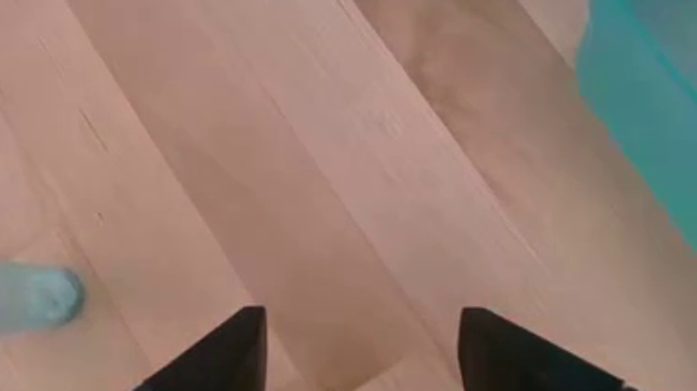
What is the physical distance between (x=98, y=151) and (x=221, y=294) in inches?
2.89

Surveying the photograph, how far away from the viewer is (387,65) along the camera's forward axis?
217 mm

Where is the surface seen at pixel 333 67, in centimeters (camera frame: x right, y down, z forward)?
(-0.6, -4.6, 21.9)

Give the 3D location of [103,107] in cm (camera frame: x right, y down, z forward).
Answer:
(-9.4, -3.4, 22.5)

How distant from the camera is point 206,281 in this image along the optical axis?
21.1 centimetres

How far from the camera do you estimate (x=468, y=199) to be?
20.7 cm

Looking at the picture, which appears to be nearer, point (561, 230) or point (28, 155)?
point (561, 230)

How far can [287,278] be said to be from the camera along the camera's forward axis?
8.20 inches

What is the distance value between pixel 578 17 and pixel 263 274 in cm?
14.1

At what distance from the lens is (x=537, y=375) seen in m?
0.080

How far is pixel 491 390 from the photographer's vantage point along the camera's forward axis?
97mm

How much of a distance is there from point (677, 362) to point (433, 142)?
10.7 cm

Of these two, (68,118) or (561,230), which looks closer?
(561,230)

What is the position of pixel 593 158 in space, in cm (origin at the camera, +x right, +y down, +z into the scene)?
(8.2, -1.2, 20.5)

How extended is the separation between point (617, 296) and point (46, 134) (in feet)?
0.704

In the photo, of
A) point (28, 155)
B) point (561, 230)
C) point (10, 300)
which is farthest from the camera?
point (28, 155)

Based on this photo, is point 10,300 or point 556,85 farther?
point 556,85

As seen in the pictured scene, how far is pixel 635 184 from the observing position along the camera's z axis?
0.203 m

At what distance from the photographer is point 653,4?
211mm

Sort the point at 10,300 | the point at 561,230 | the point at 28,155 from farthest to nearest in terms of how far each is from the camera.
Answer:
1. the point at 28,155
2. the point at 561,230
3. the point at 10,300

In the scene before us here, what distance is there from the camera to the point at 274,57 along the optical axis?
0.221 m

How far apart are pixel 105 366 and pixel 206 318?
1.68 inches

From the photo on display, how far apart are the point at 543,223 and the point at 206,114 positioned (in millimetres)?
125
